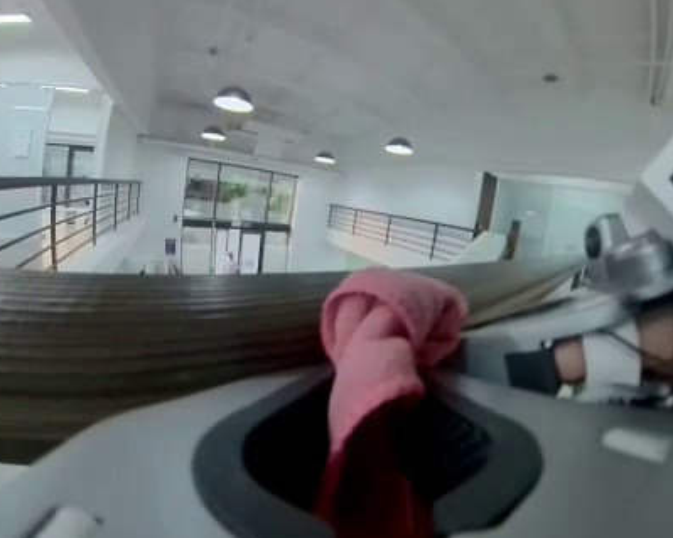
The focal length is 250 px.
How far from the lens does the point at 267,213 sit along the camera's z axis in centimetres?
800.1

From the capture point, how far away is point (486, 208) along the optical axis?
16.080ft

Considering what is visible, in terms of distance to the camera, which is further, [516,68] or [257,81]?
[257,81]

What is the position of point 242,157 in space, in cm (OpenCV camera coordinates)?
(-270.6, -307.8, 652.9)

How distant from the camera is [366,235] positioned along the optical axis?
7049 mm

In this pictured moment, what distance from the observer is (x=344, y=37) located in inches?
113.07

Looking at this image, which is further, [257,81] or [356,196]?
[356,196]

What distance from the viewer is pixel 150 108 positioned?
428.2cm

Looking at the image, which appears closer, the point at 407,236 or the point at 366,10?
the point at 366,10

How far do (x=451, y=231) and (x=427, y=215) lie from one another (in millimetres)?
749

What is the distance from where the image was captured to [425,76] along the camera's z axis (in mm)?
3478

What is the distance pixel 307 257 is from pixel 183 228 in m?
4.139

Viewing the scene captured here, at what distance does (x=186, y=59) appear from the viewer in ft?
10.987

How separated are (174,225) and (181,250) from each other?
739 millimetres

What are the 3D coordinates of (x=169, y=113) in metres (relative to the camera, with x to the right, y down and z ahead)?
(-4.323, -3.785, 5.116)

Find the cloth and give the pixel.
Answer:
(387, 326)

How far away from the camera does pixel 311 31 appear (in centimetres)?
278.5

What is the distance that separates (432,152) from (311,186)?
4.462 m
